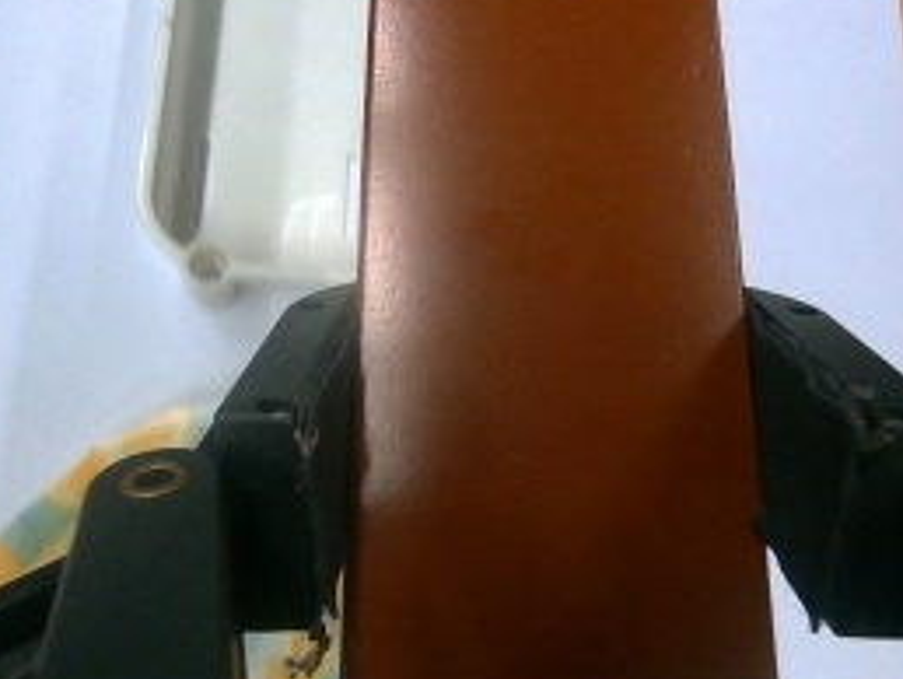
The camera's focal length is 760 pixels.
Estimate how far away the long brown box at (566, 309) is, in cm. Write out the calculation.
Actual span ≈ 4.1 cm
Opposite edges: (365, 309), (740, 309)
Span in pixels = 740 - 365 = 375 px
Distance from the camera = focal length · actual span / span in pixels = 760 · 4.1 / 375 = 8.3 cm
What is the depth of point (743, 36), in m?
0.37
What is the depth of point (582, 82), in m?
0.09
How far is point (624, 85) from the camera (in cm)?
9.0
